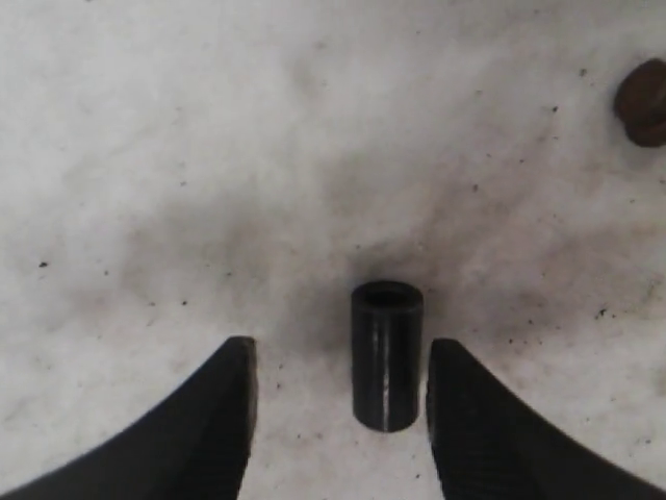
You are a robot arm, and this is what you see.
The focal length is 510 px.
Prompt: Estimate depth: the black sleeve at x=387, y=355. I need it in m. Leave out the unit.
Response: 0.121

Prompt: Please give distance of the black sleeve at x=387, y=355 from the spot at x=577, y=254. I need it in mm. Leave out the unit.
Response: 61

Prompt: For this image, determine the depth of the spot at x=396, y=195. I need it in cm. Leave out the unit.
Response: 13.1

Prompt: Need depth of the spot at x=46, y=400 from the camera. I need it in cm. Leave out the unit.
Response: 14.1

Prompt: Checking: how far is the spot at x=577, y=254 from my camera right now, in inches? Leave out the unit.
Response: 5.5

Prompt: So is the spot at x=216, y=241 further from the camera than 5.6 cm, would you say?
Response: yes

